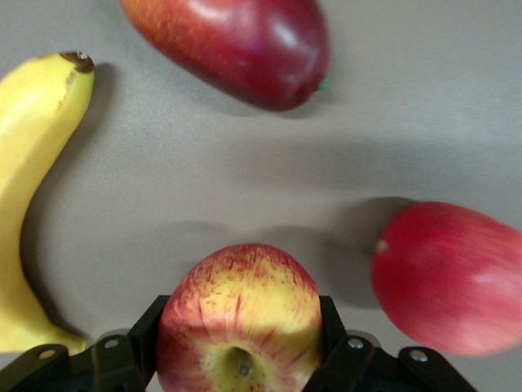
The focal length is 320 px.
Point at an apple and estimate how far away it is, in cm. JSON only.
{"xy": [240, 327], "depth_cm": 11.7}
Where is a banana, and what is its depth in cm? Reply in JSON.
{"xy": [46, 91], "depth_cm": 15.5}
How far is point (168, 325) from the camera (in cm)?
12.3
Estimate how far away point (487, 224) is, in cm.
14.8
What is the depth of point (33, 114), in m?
0.16
